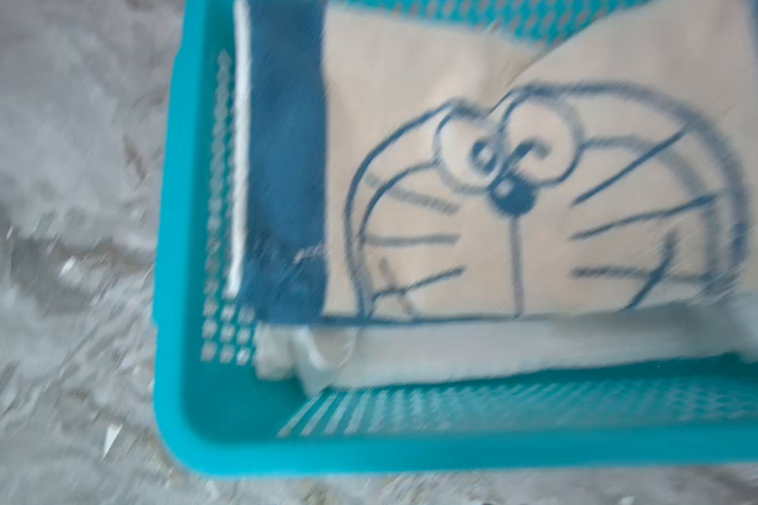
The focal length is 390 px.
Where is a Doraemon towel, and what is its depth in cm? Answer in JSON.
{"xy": [715, 151], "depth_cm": 20.2}
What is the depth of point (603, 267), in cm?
21.2
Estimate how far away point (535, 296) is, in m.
0.221
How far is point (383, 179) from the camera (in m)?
0.231
